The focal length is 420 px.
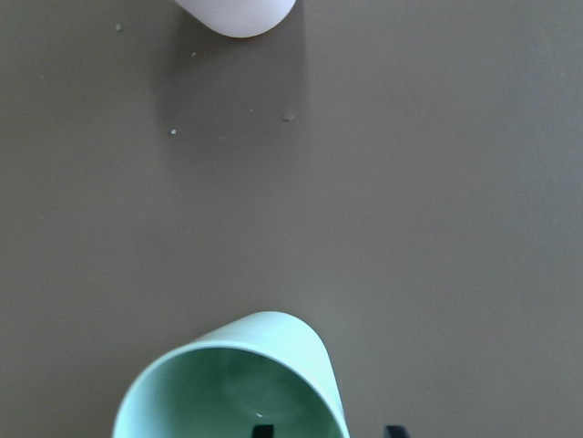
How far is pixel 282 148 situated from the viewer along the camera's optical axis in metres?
0.21

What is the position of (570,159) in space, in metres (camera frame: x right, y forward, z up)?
(0.128, 0.193, 0.027)

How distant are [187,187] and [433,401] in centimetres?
16.0

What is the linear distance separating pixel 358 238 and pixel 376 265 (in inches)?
0.63

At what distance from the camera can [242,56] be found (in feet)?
0.69

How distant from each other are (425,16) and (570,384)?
0.18m

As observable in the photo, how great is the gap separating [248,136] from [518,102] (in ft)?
0.42

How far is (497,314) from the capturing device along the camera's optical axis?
19.9 cm

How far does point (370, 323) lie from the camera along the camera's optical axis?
0.21 meters

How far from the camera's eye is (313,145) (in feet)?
0.68

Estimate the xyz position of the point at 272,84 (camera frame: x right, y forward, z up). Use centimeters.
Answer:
(-1.0, 20.9, 6.6)

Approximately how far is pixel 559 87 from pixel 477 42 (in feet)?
0.14

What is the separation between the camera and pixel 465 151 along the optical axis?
199mm

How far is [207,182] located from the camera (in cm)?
21.4

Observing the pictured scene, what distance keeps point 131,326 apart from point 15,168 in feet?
0.35

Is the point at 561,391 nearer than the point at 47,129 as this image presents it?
Yes

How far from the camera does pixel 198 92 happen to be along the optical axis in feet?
0.70

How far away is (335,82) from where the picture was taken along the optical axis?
0.20 meters

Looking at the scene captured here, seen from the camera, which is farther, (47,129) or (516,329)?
(47,129)

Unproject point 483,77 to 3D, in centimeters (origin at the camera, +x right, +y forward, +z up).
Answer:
(8.9, 19.7, 6.6)
